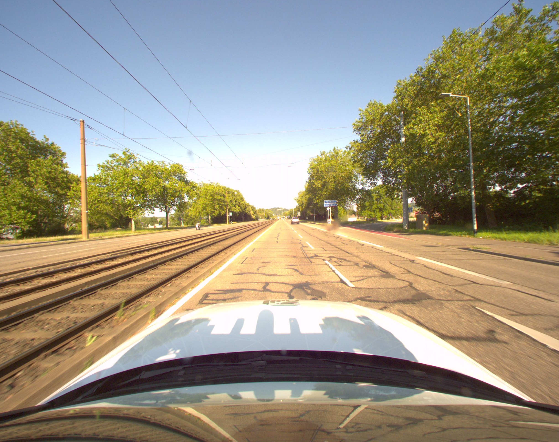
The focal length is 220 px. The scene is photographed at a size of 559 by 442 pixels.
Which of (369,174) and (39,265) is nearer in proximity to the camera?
(39,265)

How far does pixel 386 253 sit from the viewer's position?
9196mm

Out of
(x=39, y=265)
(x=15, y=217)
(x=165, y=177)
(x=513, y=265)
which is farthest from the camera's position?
(x=165, y=177)

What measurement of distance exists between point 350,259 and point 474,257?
175 inches

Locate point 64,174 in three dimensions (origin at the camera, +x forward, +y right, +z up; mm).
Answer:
(30904, -30311, 6452)

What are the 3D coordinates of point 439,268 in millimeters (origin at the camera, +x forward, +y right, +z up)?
(6368, 4554, -1334)

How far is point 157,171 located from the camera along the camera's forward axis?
137 ft

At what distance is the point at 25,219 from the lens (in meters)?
27.6

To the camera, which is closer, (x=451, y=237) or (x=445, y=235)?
(x=451, y=237)

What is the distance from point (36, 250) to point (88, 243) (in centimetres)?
442

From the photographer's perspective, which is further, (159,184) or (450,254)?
(159,184)

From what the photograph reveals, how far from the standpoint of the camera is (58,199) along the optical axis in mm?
36079

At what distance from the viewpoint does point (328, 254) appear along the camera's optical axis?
898cm

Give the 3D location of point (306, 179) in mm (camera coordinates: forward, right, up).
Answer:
(51753, 6406, 9556)

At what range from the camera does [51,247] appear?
17141 millimetres

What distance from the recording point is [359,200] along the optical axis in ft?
173

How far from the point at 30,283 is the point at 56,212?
1422 inches

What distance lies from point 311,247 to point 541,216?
17764mm

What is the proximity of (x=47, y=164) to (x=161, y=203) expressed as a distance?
17391mm

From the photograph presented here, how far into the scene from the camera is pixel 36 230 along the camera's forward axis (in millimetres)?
38341

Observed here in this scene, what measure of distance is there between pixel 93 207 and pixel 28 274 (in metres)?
29.3

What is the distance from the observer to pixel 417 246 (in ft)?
36.7

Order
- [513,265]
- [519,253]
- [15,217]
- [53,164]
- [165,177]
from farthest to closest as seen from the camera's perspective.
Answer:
[165,177] > [53,164] > [15,217] > [519,253] > [513,265]
